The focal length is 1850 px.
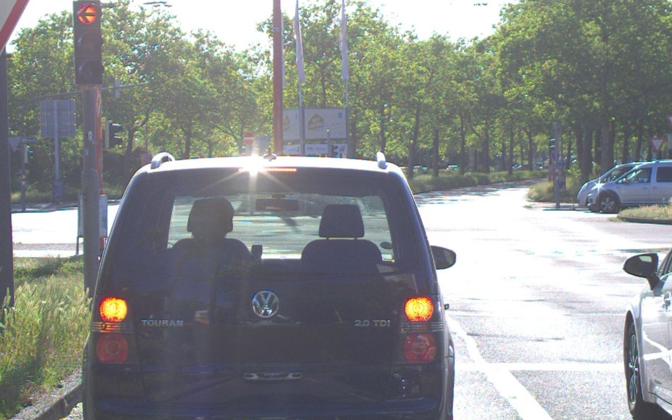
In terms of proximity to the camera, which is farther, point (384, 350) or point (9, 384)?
point (9, 384)

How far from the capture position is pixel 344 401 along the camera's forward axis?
794 cm

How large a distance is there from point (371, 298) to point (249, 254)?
6.06 ft

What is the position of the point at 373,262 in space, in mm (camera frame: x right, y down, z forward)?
(164, 225, 8029)

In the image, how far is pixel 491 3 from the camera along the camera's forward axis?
40.7 metres

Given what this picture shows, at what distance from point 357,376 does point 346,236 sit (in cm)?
62

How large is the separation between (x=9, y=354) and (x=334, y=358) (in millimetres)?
6024

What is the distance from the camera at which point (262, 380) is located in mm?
7818

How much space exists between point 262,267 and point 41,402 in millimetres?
2237

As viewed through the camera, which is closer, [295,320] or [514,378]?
[295,320]

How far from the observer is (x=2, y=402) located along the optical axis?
36.7 ft

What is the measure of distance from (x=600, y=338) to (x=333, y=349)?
10.1m

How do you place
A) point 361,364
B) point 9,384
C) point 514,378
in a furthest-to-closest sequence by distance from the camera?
point 514,378 → point 9,384 → point 361,364

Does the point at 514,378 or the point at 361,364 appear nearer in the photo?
the point at 361,364

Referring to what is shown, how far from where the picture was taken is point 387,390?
313 inches

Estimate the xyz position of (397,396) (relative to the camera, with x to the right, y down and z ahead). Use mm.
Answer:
(272, 814, 8153)

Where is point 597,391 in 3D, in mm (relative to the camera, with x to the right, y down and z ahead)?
(1912, 1315, 13497)

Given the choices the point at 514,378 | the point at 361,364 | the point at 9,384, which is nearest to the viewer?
the point at 361,364

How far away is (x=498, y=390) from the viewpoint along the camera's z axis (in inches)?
528

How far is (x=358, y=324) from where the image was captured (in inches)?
317

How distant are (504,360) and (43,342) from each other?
401cm

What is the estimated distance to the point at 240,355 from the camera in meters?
8.06

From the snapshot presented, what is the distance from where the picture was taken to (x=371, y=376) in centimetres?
803
